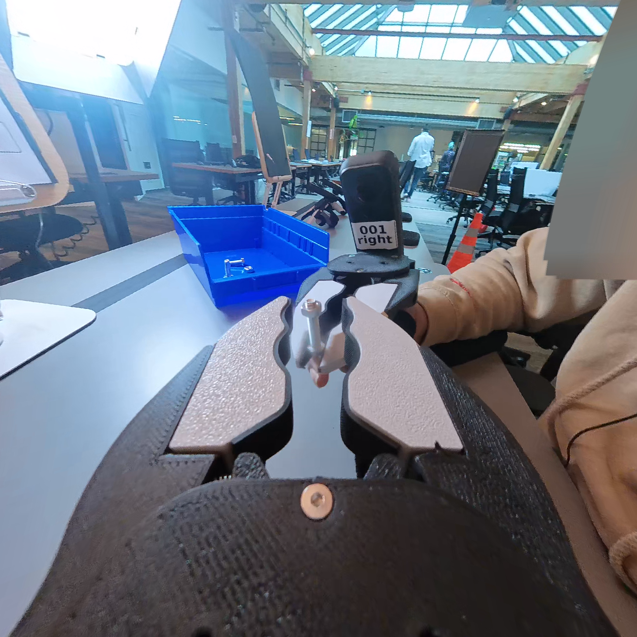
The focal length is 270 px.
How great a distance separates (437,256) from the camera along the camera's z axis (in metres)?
3.130

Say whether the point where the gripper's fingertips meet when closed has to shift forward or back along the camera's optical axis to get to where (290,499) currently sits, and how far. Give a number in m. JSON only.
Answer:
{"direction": "back", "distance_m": 0.094}

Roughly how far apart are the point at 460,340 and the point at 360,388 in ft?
1.131

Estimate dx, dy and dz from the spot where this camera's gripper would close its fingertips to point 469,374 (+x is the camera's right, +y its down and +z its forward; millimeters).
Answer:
(189, 79, 188)

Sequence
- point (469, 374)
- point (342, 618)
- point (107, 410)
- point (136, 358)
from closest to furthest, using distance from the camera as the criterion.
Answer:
point (342, 618)
point (107, 410)
point (136, 358)
point (469, 374)

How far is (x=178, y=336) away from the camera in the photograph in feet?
1.148

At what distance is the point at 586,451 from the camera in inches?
8.13

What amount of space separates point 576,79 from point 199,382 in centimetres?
822.2

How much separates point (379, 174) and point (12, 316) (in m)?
0.482

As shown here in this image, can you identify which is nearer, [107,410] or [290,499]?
[290,499]

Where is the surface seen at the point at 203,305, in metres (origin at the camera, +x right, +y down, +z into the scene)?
(-0.181, -0.020, 0.423)

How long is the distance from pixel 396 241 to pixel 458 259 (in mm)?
2107

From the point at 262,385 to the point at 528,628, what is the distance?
0.066 meters

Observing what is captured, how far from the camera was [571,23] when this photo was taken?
14.181 feet

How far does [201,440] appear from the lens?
0.064 meters

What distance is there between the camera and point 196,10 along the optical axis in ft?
14.647

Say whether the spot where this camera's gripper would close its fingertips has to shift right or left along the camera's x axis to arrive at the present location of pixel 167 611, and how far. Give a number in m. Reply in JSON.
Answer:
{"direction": "left", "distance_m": 0.021}

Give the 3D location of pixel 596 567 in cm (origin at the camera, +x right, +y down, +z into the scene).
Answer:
(18.2, 16.3, 17.5)

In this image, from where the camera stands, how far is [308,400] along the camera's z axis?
275 millimetres

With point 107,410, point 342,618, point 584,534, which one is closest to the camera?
point 342,618

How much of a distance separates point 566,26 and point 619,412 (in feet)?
24.758

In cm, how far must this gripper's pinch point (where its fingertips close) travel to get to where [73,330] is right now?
36.4

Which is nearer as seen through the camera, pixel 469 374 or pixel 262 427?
pixel 262 427

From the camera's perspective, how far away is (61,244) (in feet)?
7.211

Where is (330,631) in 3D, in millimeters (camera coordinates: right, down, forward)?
(2, 43, 37)

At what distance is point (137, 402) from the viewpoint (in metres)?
0.257
